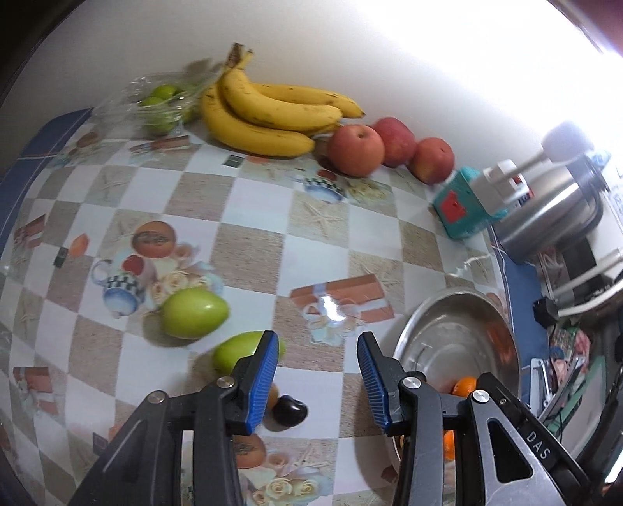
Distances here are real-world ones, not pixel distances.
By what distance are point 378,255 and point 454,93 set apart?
0.337m

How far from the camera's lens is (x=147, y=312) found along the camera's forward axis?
171mm

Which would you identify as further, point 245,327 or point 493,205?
point 493,205

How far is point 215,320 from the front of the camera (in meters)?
0.163

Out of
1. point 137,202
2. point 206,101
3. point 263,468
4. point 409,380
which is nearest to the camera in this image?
point 409,380

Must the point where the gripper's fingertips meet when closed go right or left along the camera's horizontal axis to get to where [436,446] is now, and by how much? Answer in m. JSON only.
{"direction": "right", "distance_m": 0.032}

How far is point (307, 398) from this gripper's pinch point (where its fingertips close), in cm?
8.7

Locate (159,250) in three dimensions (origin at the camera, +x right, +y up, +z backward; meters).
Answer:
(-0.149, 0.023, -0.193)

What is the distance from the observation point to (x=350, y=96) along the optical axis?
0.995ft

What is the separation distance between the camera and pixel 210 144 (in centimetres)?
25.9

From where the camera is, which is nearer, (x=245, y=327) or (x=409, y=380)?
(x=409, y=380)

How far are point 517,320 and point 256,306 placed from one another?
1.350ft

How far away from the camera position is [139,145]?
0.230m

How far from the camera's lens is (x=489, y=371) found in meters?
0.240

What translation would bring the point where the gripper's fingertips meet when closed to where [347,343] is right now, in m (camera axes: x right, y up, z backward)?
(0.029, -0.028, -0.079)

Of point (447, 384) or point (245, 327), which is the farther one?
point (447, 384)

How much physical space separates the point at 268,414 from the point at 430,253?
0.258 metres

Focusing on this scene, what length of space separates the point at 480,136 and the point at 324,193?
1.198ft

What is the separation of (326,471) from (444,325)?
201 millimetres

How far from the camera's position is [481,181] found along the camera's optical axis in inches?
8.49

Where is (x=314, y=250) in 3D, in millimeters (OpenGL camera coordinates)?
(-1, 24, -235)

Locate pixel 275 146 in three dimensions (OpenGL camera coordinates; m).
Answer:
(-0.047, 0.152, -0.254)

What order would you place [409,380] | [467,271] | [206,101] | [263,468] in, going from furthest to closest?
[467,271] → [206,101] → [263,468] → [409,380]

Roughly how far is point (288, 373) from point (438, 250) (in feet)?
0.792

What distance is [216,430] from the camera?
5.2 centimetres

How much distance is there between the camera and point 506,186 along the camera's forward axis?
0.612ft

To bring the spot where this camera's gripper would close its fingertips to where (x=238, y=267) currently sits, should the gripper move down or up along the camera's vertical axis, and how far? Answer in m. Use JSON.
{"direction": "up", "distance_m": 0.041}
